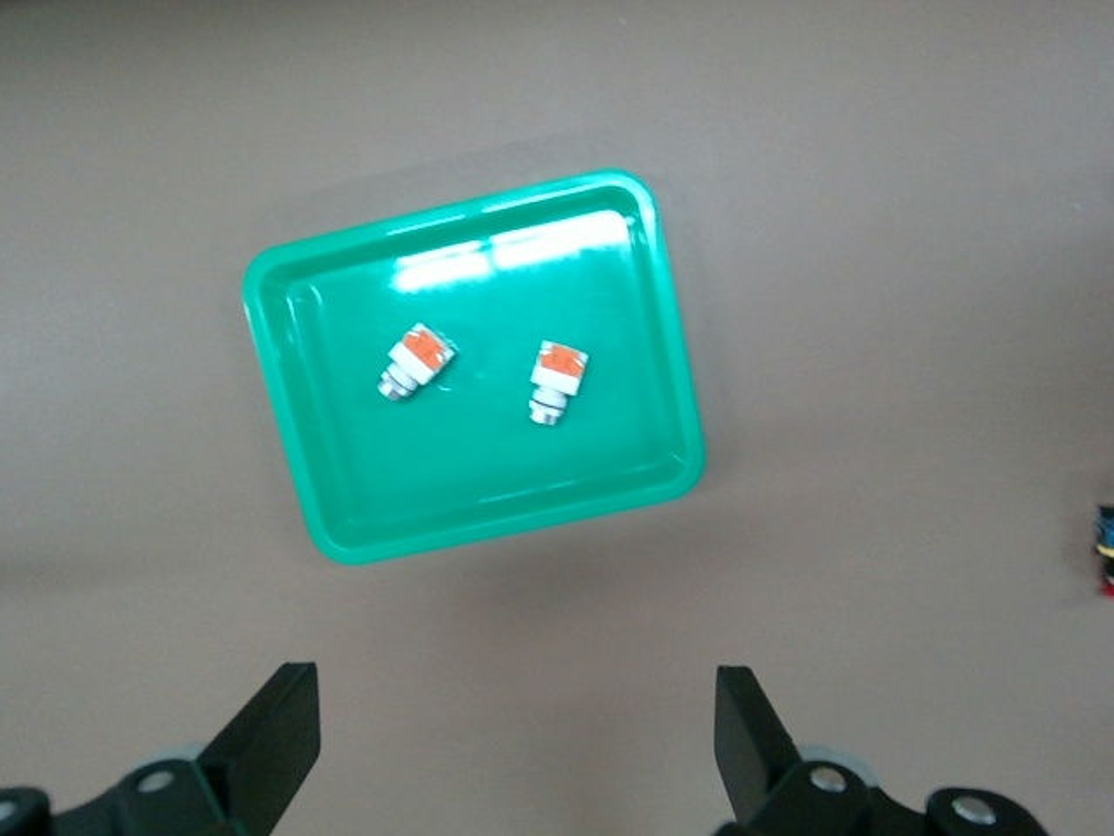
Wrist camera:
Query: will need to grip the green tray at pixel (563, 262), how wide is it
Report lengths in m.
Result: around 0.327 m
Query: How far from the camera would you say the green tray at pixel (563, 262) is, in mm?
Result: around 546 mm
